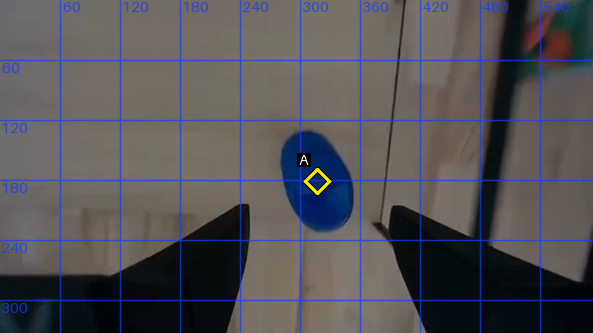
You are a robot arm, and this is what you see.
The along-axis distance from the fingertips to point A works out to 6.7 centimeters.
